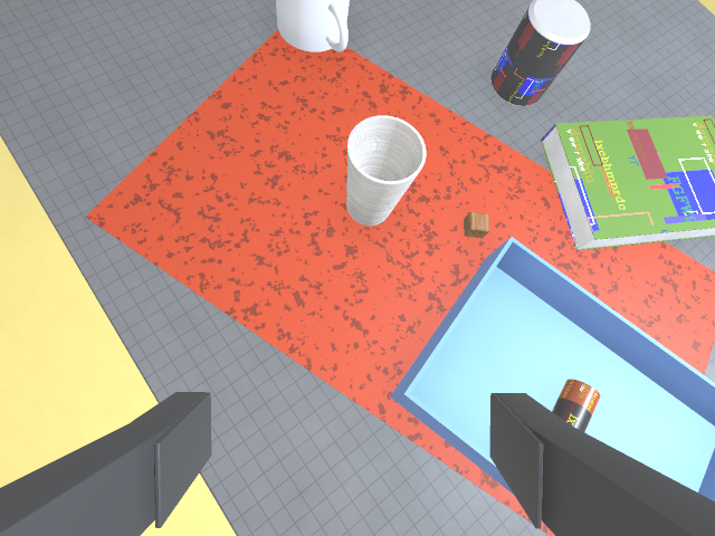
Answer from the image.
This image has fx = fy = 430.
the can located at column 540, row 50 depth (from camera): 0.486 meters
the mug located at column 314, row 24 camera distance: 0.516 meters
camera depth of the point at column 523, row 314: 0.471 meters
